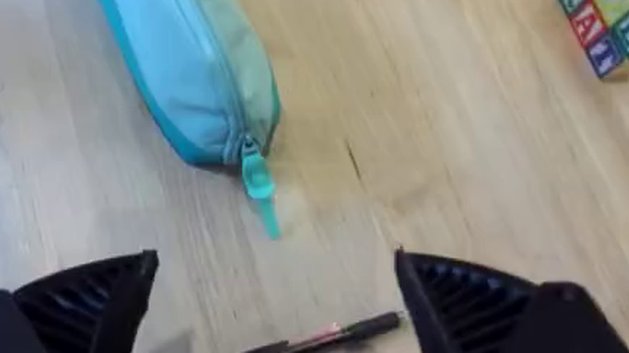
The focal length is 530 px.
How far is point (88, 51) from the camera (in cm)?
38.9
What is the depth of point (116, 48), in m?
0.392
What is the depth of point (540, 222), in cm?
39.0
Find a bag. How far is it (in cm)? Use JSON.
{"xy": [188, 43], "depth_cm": 30.1}
